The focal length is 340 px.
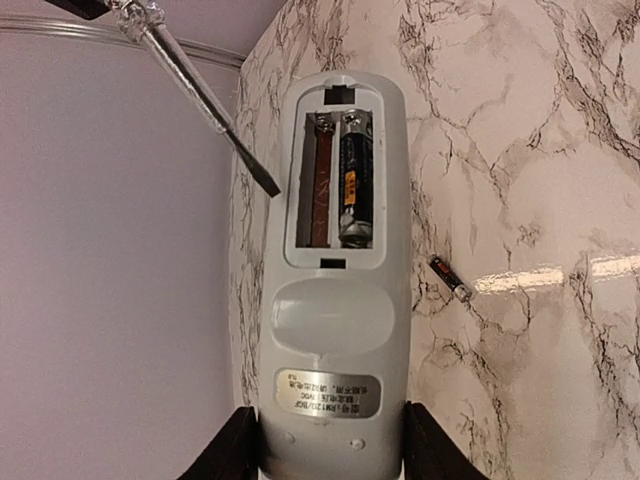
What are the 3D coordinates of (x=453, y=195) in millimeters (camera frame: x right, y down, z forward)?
(92, -38, 232)

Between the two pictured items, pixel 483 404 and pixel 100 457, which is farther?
pixel 100 457

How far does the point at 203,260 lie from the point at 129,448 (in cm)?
41.1

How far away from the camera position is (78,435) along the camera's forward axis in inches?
17.37

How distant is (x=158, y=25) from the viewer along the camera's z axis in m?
0.064

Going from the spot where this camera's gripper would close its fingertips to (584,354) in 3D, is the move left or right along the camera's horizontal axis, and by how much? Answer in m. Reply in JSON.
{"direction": "right", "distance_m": 0.142}

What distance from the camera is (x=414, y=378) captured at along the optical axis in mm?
247

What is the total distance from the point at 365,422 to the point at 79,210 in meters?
0.666

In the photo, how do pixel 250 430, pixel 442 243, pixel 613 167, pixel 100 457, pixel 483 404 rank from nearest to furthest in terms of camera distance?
pixel 250 430 → pixel 613 167 → pixel 483 404 → pixel 442 243 → pixel 100 457

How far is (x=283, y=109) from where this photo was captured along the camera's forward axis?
0.107m

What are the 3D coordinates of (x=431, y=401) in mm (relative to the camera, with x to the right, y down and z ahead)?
(80, 117, 231)

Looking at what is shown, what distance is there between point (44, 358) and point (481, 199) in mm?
695

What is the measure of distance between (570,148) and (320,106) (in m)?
0.156

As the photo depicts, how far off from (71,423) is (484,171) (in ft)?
2.380

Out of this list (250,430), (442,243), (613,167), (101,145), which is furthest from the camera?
(101,145)

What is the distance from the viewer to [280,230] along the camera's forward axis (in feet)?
0.318

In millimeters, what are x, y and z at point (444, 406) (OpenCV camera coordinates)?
(87, 117, 220)

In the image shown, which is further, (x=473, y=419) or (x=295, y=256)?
(x=473, y=419)

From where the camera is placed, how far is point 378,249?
0.298 feet

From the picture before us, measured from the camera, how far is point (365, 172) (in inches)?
3.79

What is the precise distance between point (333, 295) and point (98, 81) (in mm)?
792

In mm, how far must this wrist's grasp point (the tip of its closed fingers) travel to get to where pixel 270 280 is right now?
47

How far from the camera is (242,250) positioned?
1.913 feet

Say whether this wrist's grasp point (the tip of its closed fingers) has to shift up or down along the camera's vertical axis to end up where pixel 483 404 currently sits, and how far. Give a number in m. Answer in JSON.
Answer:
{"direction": "down", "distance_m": 0.053}

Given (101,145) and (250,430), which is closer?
(250,430)

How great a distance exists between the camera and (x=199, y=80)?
0.073m

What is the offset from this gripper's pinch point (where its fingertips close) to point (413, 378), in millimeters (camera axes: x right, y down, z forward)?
(68, 51, 156)
